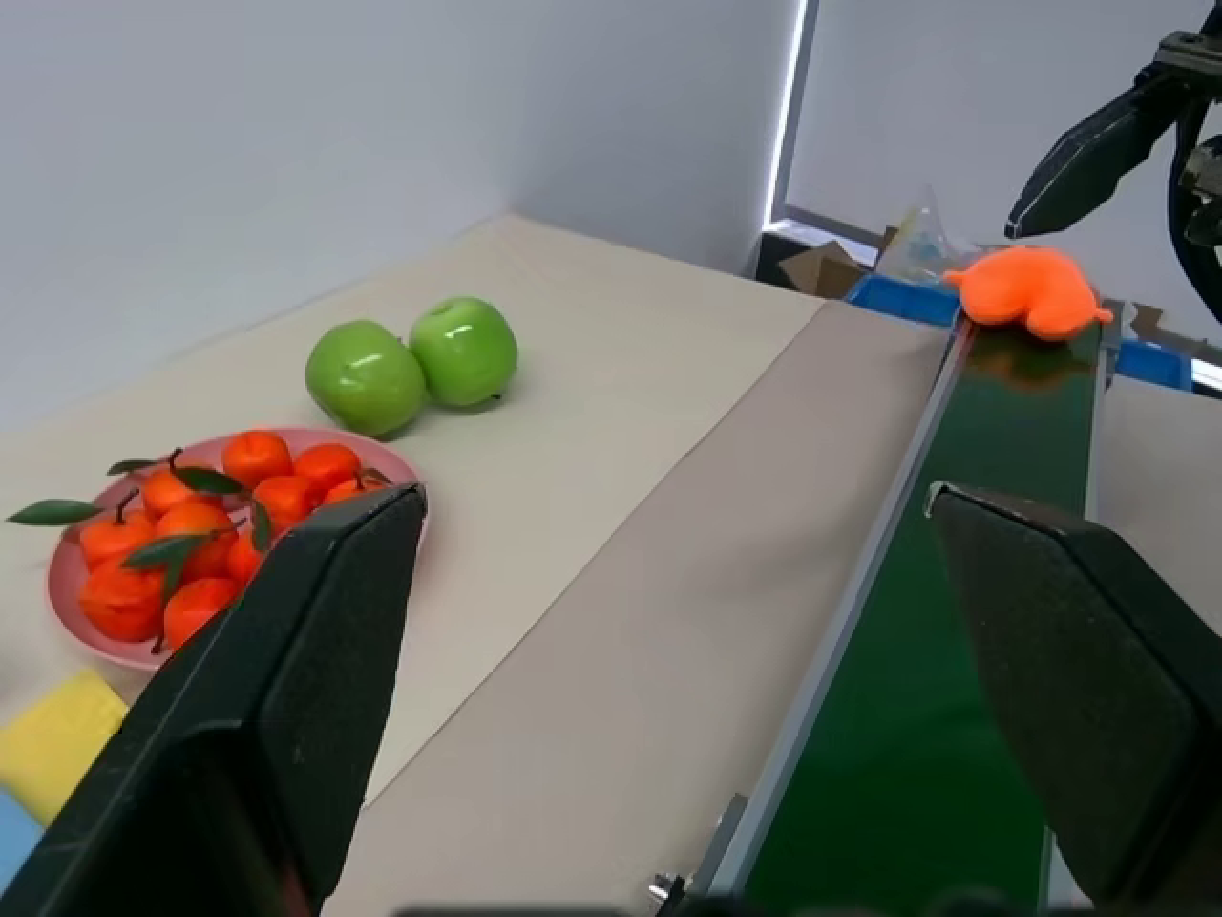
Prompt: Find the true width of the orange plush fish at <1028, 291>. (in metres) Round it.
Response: Somewhere near 0.08 m.

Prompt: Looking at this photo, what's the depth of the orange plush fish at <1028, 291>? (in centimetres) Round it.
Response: The camera is 52 cm from the orange plush fish at <1028, 291>.

